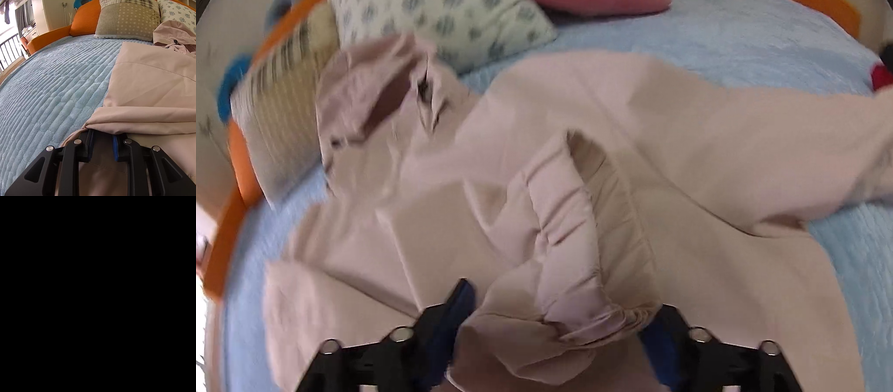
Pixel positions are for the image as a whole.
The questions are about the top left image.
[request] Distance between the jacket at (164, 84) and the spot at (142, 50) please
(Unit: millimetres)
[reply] approx. 104 mm
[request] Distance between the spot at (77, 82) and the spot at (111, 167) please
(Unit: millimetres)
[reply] approx. 161 mm
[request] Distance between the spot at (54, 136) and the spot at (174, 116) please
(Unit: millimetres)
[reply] approx. 151 mm
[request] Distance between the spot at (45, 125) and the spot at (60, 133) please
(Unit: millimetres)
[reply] approx. 32 mm
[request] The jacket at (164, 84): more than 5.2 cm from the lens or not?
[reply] yes
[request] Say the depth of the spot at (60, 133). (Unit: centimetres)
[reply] approx. 11.6 cm
